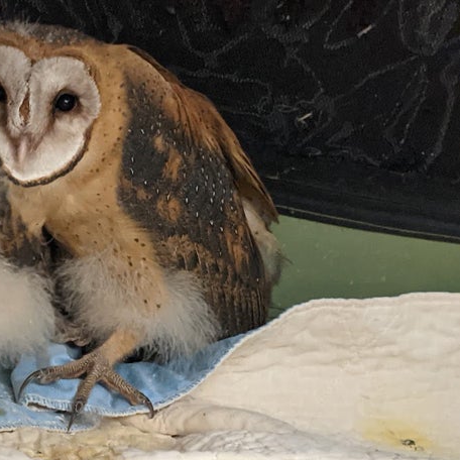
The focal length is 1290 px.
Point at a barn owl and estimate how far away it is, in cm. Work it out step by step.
Position in the image: (123, 196)
Edge pixels: (17, 23), (214, 338)
Size in pixels = √((214 − 17)² + (338 − 23)²) = 372 px
True size ≈ 19.0 cm
Distance = focal length × true size / size in pixels = 1290 × 19.0 / 372 = 65.9 cm
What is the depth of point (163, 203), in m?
0.660
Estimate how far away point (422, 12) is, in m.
0.752
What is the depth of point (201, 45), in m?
0.771
